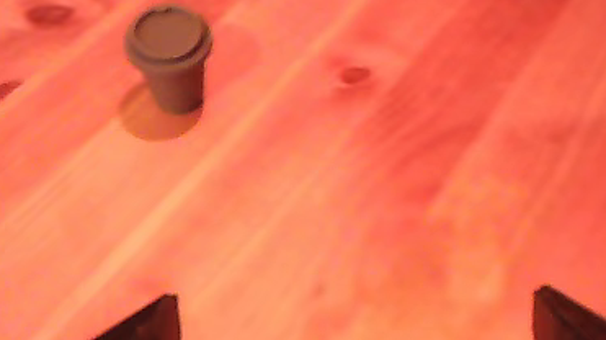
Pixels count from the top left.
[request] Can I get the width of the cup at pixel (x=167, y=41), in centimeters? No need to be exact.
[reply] ~3 centimeters
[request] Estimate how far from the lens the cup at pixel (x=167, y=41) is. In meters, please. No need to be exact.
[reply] ~0.30 meters
